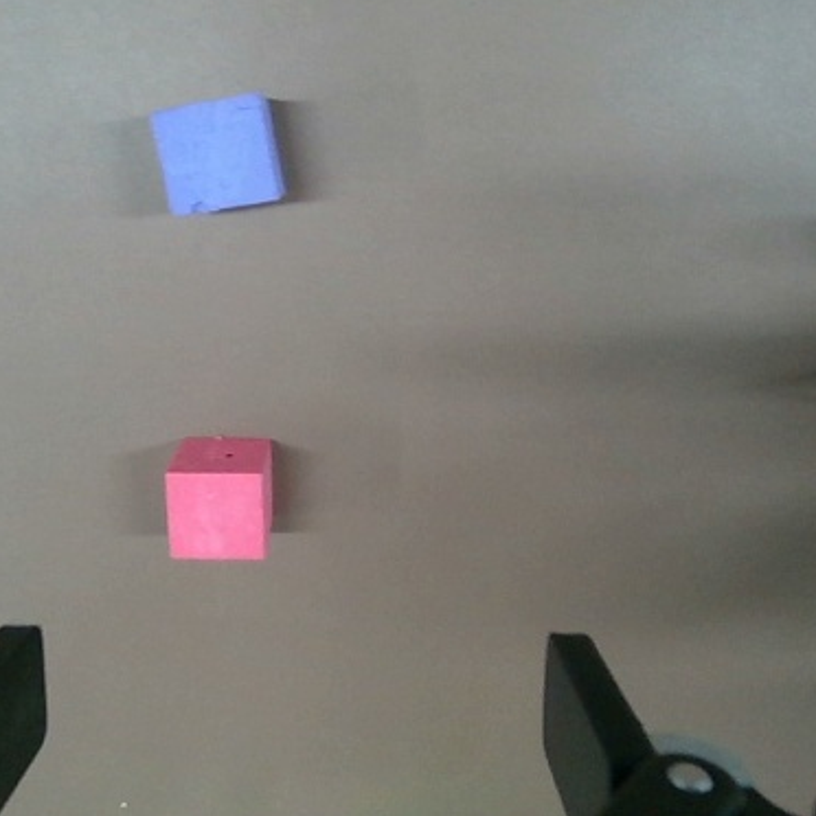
Input: Gripper shoves the purple-blue cube at (218, 148) sideways, camera view: which way does it go, right or left?
Output: left
Input: Counting pixel rows from the top of the image, which of the purple-blue cube at (218, 148) or the pinkish-red block at (218, 477) has the lower row index?
Output: the purple-blue cube
Input: Moving your eyes downward from the top of the picture, which do you hit first: the purple-blue cube at (218, 148) or the pinkish-red block at (218, 477)?
Output: the purple-blue cube
